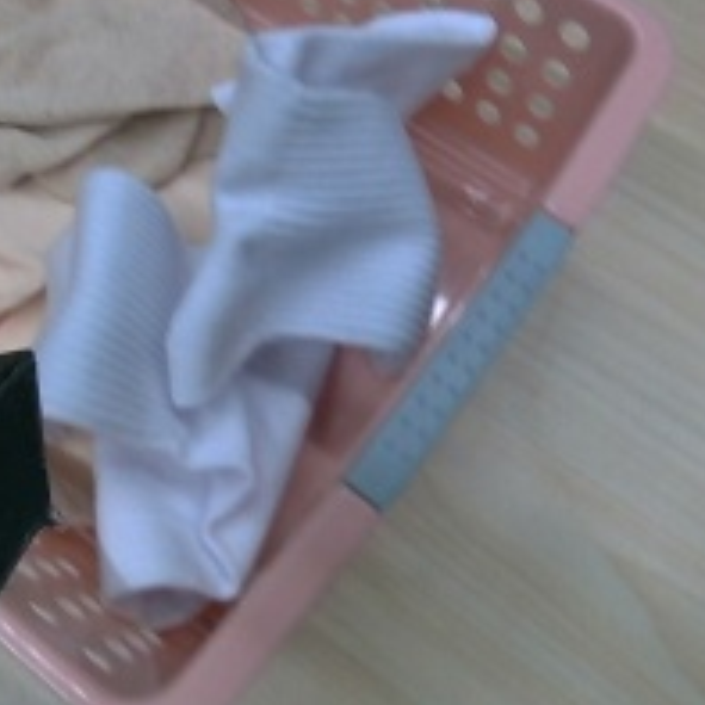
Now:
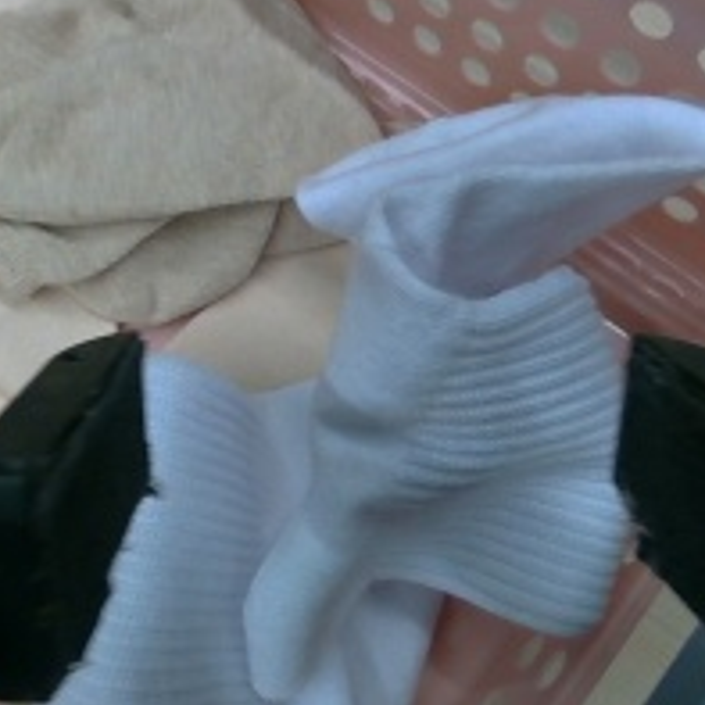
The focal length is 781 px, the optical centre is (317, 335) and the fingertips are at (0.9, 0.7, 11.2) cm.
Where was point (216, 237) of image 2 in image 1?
[155, 140]
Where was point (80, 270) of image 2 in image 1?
[52, 157]
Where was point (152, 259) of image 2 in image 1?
[105, 155]
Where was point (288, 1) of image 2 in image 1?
out of view
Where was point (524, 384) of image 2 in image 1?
[349, 152]
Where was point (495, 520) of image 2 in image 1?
[342, 268]
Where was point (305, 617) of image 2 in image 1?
[210, 329]
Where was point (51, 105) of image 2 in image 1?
[33, 41]
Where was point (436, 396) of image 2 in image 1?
[287, 150]
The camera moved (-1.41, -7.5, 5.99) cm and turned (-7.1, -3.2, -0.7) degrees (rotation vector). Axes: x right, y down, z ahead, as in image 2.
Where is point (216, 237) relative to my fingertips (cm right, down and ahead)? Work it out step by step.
Match in image 1: (155, 140)
Lens distortion: small
Corrected for the turn = (155, 140) rotated by (7.1, 3.2, 0.7) degrees = (198, 34)
Disparity in y = 34 - 237 = -203 px
Pixels from centre = 34 - 335 = -301 px
Depth = (focal length * move down - pixels from centre * move ahead) / disparity = (781 * (-7.5) - (-301) * 5.99) / (-203) = (-5857.5 - (-1802.99)) / (-203) = -4054.51 / (-203) = 20.0 cm
Right of the camera = (x - centre x) * depth / focal length = (216 - 317) * 20.0 / 781 = -2.6 cm
Down from the camera = (y - centre y) * depth / focal length = (237 - 335) * 20.0 / 781 = -2.5 cm
From the fingertips = (right, down, depth) - fingertips = (-2.6, -2.5, 20.0) - (0.9, 0.7, 11.2) = (-3.5, -3.2, 8.8) cm
Would the fingertips close on that exact spot? no
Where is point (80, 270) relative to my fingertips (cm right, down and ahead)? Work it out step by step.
Match in image 1: (52, 157)
Lens distortion: small
Corrected for the turn = (52, 157) rotated by (7.1, 3.2, 0.7) degrees = (94, 53)
Disparity in y = 53 - 270 = -217 px
Pixels from centre = 53 - 335 = -282 px
Depth = (focal length * move down - pixels from centre * move ahead) / disparity = (781 * (-7.5) - (-282) * 5.99) / (-217) = (-5857.5 - (-1689.18)) / (-217) = -4168.32 / (-217) = 19.2 cm
Right of the camera = (x - centre x) * depth / focal length = (80 - 317) * 19.2 / 781 = -5.8 cm
Down from the camera = (y - centre y) * depth / focal length = (270 - 335) * 19.2 / 781 = -1.6 cm
From the fingertips = (right, down, depth) - fingertips = (-5.8, -1.6, 19.2) - (0.9, 0.7, 11.2) = (-6.7, -2.3, 8.0) cm
Would the fingertips close on that exact spot? no
